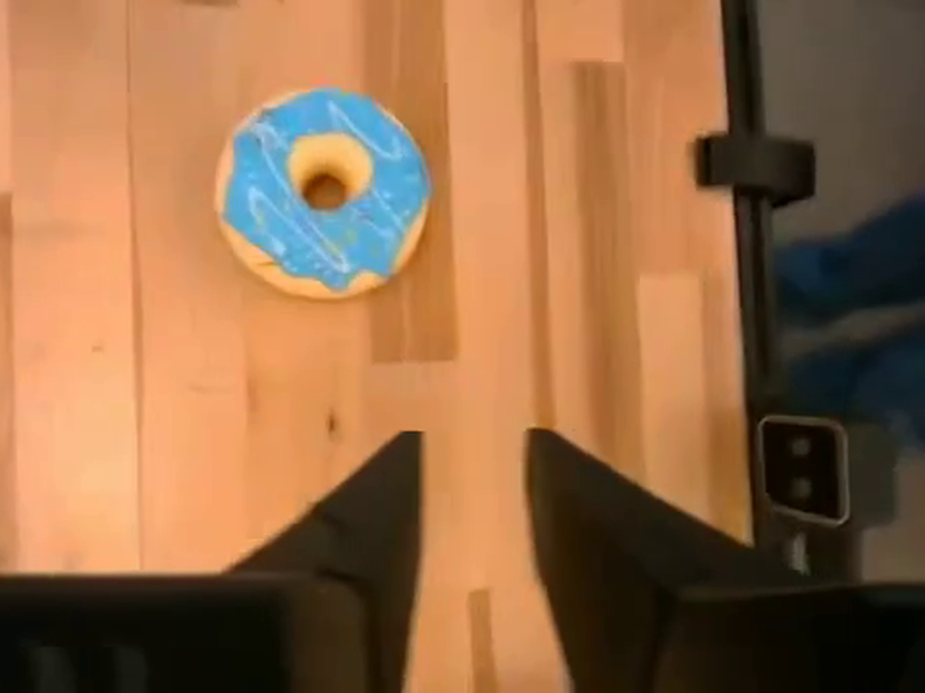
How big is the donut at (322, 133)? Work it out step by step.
Actual span ≈ 8.2 cm
Opposite edges: (216, 193), (430, 193)
Span in the image = 430 − 216 = 214 px
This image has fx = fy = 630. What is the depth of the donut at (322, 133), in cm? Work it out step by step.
Distance = focal length × actual span / span in the image = 630 × 8.2 / 214 = 24.1 cm
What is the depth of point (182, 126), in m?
0.258
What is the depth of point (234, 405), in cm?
25.6
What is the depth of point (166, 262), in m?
0.254
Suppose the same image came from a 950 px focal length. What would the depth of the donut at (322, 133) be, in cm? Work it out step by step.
Distance = focal length × actual span / span in the image = 950 × 8.2 / 214 = 36.4 cm
